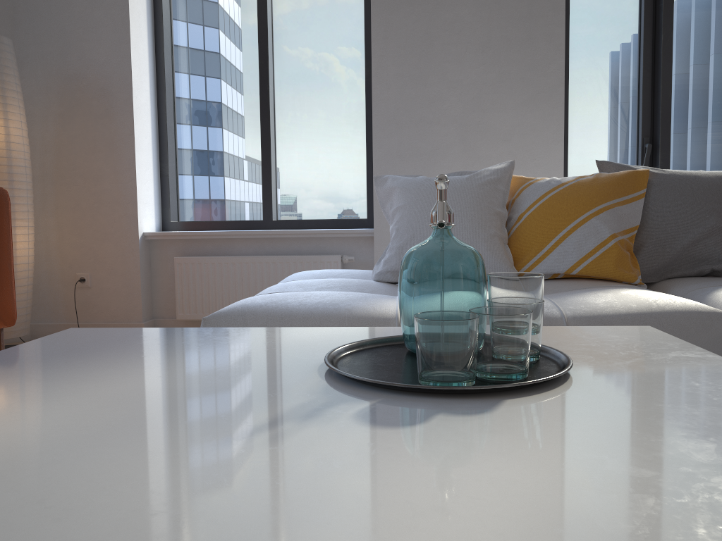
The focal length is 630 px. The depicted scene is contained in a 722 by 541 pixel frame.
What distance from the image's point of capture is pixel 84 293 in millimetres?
3502

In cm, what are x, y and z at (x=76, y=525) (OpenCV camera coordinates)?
(-19, 17, 41)

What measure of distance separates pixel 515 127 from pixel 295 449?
3.01 m

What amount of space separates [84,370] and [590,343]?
2.46 ft

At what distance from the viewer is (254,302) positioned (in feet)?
5.48

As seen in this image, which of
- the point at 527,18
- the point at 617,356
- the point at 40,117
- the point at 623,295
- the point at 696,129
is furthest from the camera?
the point at 696,129

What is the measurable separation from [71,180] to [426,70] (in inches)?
79.8

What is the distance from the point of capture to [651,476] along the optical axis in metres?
0.48

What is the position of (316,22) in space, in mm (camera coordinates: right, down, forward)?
(-265, -1493, 3756)

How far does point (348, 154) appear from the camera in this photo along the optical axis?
12.5 feet

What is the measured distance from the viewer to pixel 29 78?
343cm

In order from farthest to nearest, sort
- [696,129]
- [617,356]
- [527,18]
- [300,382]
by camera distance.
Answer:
[696,129] → [527,18] → [617,356] → [300,382]

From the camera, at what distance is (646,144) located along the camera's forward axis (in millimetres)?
3618

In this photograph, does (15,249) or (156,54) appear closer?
(15,249)

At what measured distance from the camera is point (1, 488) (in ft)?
1.55

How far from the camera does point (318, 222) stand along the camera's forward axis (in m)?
3.72

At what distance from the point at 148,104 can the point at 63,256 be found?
986mm

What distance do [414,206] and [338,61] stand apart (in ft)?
6.18

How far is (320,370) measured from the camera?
2.72 ft

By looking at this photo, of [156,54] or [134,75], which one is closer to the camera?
[134,75]

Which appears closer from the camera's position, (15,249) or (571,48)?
(15,249)

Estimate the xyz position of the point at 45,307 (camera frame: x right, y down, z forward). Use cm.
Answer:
(-178, 21, 352)

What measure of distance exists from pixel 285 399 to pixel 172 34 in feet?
12.0
